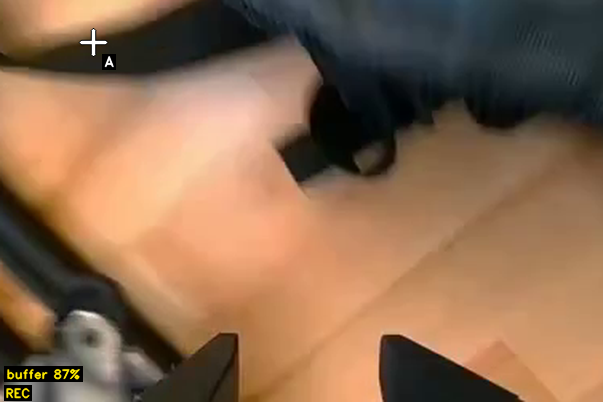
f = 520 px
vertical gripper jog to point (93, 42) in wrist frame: Up: 67 mm.
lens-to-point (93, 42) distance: 200 mm.
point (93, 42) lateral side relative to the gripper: Left.
